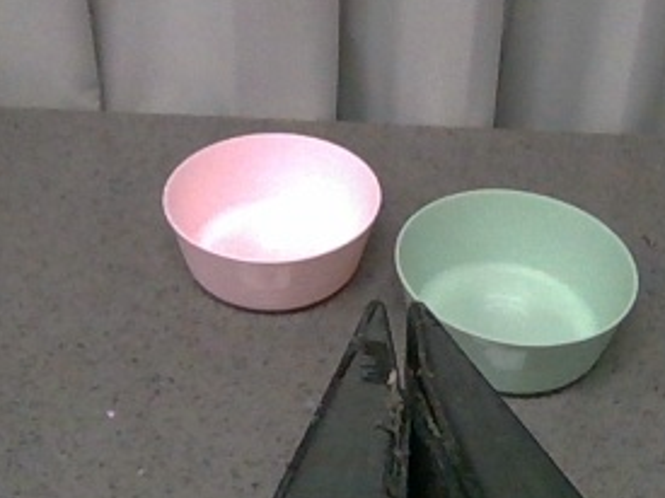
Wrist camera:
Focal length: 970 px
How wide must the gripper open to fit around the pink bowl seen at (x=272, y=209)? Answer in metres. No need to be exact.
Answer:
0.12 metres
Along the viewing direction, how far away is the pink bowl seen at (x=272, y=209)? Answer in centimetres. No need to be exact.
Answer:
59 centimetres
